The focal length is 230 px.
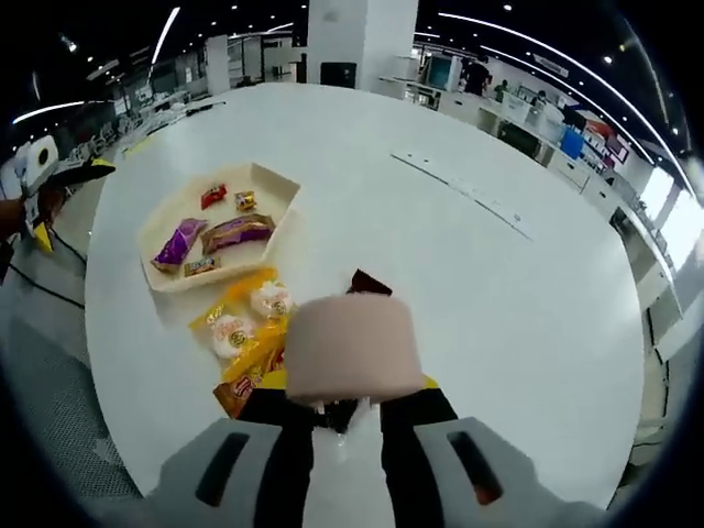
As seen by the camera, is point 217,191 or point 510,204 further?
point 510,204

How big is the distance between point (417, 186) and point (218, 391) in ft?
1.183

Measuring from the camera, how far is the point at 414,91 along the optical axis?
8.679ft

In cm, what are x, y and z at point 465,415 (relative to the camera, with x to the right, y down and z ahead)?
(9.4, 12.0, 14.2)

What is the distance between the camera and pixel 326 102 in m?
0.695

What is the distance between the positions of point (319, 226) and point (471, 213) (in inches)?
8.73

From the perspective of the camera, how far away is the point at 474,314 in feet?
0.663

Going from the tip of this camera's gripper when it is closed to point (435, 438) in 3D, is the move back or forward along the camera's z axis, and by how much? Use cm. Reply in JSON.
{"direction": "back", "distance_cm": 7.7}

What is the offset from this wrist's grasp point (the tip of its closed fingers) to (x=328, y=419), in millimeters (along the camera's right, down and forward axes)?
(-26, 51, 8)

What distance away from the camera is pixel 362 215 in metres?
0.281

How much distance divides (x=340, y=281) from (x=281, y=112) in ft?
2.166

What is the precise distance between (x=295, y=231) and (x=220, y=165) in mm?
258

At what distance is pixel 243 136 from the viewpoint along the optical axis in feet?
1.489

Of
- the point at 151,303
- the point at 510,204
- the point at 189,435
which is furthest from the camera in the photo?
the point at 510,204

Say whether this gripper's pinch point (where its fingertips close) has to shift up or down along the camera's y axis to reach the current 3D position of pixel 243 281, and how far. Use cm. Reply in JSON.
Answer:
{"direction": "up", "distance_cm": 4.3}

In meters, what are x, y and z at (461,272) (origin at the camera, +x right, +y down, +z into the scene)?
(0.122, 0.006, 0.234)

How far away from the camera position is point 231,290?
0.181 metres

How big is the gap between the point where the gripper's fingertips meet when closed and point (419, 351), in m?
0.071

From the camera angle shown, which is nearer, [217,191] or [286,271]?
[286,271]

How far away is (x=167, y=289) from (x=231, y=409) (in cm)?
12.8

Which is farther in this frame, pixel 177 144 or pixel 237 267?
pixel 177 144

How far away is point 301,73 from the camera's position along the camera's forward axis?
2.566 meters

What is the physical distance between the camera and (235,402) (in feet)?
0.430

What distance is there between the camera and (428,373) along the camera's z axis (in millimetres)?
167

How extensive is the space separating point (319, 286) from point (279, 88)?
1.361 m

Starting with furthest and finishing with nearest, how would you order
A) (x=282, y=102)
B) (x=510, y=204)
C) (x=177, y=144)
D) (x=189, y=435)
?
(x=282, y=102)
(x=177, y=144)
(x=510, y=204)
(x=189, y=435)

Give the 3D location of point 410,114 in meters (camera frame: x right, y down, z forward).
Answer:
(0.211, -0.524, 0.659)
